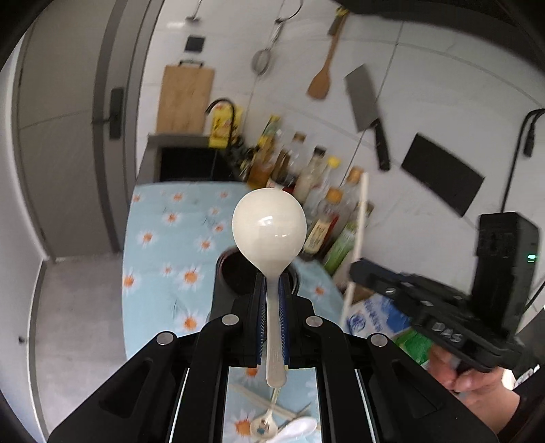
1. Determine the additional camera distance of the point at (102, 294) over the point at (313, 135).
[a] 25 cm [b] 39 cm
b
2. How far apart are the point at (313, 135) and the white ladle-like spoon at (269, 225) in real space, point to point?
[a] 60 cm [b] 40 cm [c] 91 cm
a
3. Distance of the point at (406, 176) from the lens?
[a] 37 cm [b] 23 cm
a
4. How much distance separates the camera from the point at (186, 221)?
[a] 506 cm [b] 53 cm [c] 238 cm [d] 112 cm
b
